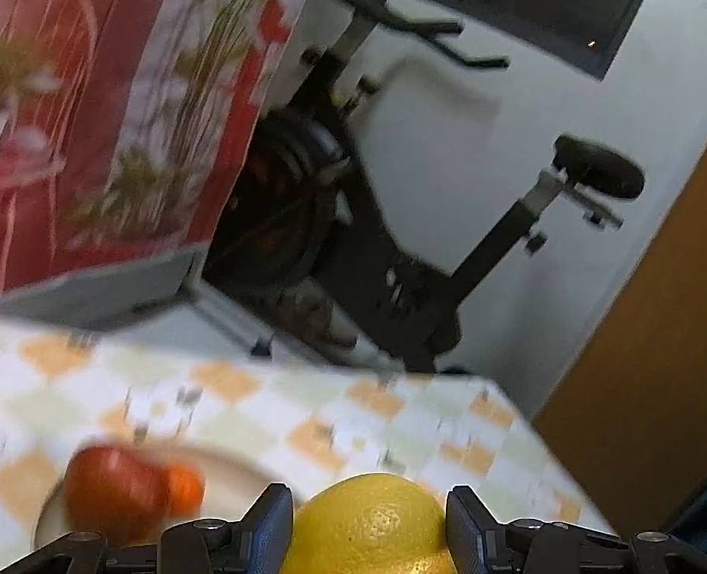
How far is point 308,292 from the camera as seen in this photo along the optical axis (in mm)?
1588

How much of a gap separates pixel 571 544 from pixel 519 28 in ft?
5.33

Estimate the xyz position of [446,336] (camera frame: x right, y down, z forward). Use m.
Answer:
(0.219, 0.115, 1.345)

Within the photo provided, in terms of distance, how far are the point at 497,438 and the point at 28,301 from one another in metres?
0.89

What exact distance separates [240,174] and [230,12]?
0.49m

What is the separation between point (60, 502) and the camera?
30.1cm

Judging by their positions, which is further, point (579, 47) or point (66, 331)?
point (579, 47)

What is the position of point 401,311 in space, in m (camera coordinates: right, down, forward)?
(0.112, 0.056, 1.337)

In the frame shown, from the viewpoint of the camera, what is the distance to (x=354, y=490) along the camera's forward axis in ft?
0.50

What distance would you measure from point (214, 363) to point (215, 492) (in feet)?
0.57

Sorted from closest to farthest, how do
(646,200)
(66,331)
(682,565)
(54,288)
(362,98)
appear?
(682,565) < (54,288) < (66,331) < (646,200) < (362,98)

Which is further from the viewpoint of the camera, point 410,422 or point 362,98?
point 362,98

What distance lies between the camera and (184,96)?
3.525 feet

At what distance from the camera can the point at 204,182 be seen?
1262 millimetres

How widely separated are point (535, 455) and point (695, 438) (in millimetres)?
408

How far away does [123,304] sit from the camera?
4.141 ft

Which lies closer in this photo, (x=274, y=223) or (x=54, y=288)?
(x=54, y=288)

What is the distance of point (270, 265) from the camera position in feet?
4.86

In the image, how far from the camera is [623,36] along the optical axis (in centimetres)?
124.3

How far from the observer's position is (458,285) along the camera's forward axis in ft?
4.14

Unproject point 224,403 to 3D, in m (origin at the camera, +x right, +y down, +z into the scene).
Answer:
(-0.113, 0.100, 0.483)

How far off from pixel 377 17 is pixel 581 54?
65.1 centimetres

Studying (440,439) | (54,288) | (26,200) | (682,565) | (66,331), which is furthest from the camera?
(66,331)
